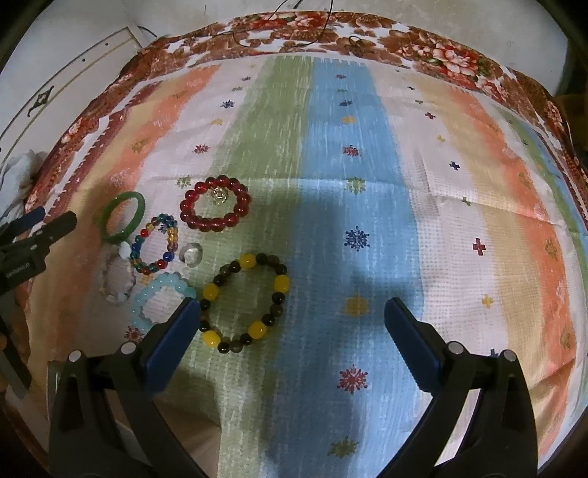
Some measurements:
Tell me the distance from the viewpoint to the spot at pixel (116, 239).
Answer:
About 20.4 cm
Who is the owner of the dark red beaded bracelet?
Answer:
The photo cannot show who owns it.
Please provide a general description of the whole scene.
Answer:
A surface is covered with a striped cloth in pastel colours, decorated with small snowflake-like motifs, and a reddish floral fabric lies along the far edge. Several bracelets and ring-shaped items are gathered on the left side of the cloth. Black gripper fingers extend into the view from the bottom, and other dark equipment is visible at the left edge.
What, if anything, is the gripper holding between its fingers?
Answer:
Nothing; the gripper appears empty.
